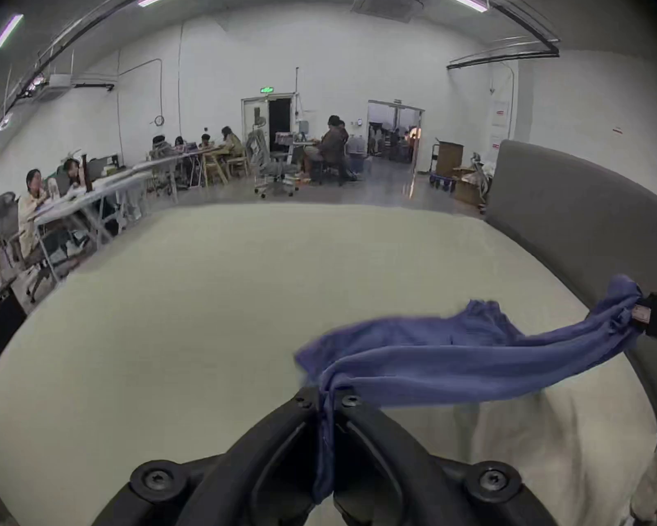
The camera sees the spot at (479, 272) at a depth of 661 millimetres.
From the viewpoint of this photo, the spot at (414, 395) is 215 millimetres away.
The spot at (398, 116) sits 5980 millimetres from the camera.
From the viewpoint of this photo, the spot at (378, 312) is 479 millimetres away.
